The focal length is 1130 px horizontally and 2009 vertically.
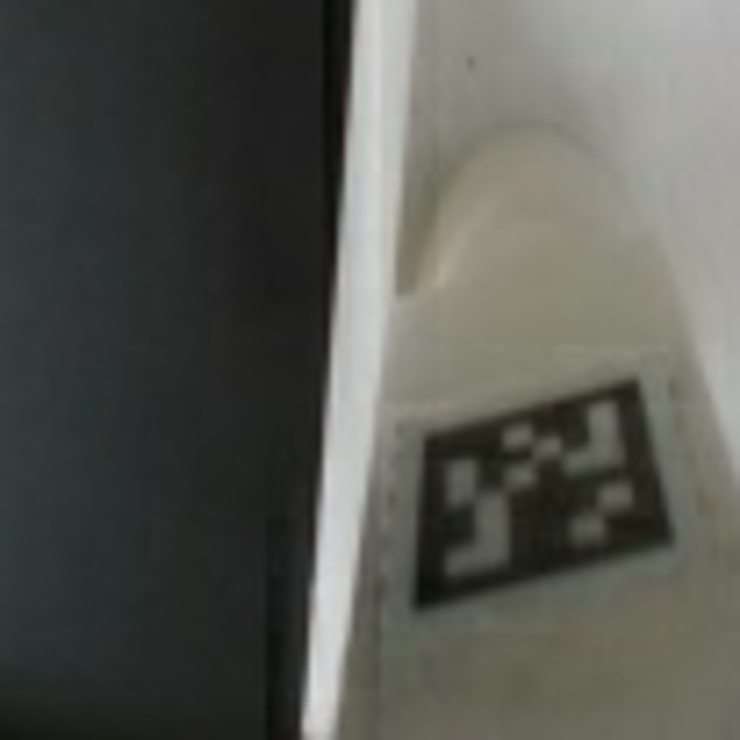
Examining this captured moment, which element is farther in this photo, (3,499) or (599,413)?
(3,499)

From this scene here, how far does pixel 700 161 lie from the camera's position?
5.99 inches

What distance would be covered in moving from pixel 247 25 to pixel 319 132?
1.3cm

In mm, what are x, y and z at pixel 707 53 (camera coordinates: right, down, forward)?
(46, -24, 149)

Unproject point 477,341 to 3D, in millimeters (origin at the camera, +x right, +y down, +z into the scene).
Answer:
(11, -2, 118)

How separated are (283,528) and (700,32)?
71 millimetres

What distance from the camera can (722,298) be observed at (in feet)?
0.511

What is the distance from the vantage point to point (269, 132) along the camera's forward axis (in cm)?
15.6

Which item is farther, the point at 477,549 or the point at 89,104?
the point at 89,104

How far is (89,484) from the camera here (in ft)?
0.552

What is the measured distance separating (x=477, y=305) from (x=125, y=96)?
0.058 meters

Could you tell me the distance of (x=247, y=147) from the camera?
157 mm

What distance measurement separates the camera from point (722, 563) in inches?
3.14

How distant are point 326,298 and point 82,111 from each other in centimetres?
3.6

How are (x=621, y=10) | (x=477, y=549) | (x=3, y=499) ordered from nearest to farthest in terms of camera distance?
(x=477, y=549) < (x=621, y=10) < (x=3, y=499)

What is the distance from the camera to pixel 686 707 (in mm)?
72

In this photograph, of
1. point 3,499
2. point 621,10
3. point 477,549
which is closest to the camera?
point 477,549

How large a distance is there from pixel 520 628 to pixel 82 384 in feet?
0.324

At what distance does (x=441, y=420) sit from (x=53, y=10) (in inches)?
2.95

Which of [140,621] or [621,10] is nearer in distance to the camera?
[621,10]

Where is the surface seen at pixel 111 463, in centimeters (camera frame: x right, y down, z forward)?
(-3.7, 0.7, 16.7)

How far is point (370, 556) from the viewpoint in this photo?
3.67 inches

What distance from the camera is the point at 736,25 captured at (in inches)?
5.84
